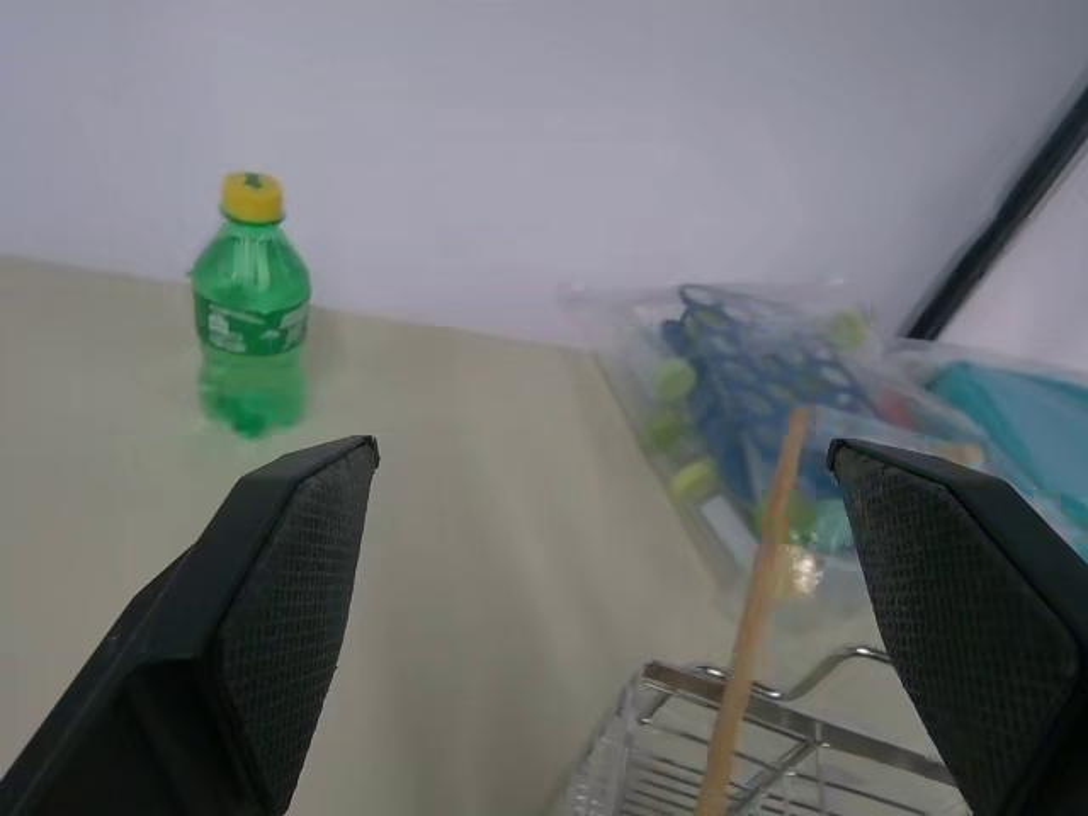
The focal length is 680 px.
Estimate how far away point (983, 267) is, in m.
0.829
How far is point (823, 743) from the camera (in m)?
0.210
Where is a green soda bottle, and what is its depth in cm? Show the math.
Location: (250, 308)
Opposite edges: (194, 305), (308, 305)
Size in pixels = 308 - 194 = 114 px
Actual size ≈ 6.1 cm
Depth = focal length · actual size / size in pixels = 680 · 6.1 / 114 = 36.4 cm
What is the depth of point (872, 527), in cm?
9.2
